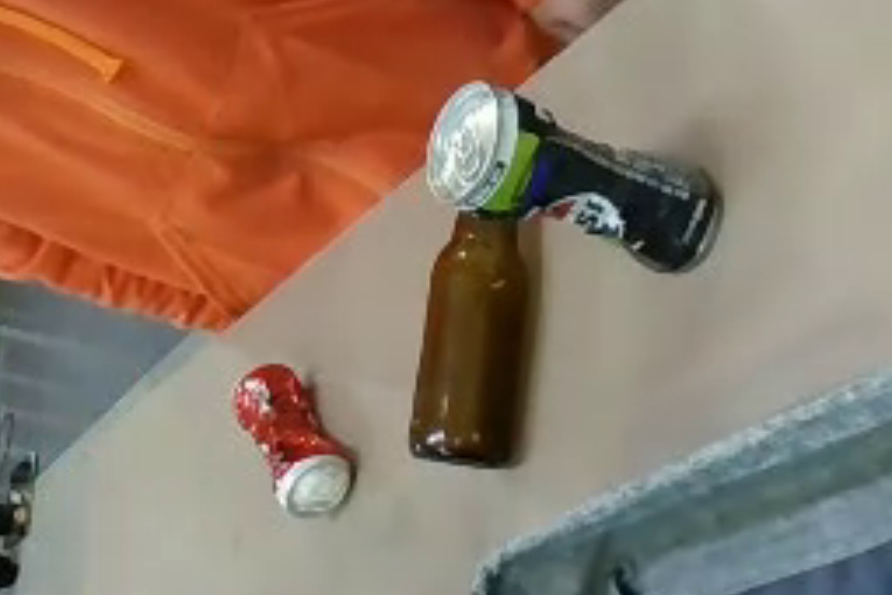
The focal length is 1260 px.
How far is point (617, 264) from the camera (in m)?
0.63
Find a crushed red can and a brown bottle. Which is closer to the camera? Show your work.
Crushed red can: at (274, 404), depth: about 86.5 cm
Brown bottle: at (470, 386), depth: about 66.5 cm
Depths: 66.5 < 86.5
Answer: brown bottle
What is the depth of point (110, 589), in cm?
118.2
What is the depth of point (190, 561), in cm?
102.5
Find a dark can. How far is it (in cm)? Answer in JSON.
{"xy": [501, 159], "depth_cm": 51.8}
